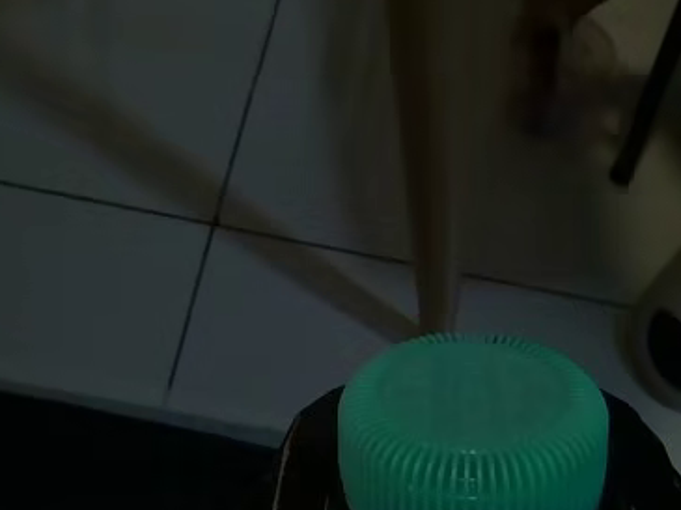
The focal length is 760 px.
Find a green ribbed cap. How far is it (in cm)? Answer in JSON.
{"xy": [474, 438], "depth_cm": 6.8}
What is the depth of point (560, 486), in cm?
6.6
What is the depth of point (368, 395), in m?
0.075
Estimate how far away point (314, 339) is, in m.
0.615
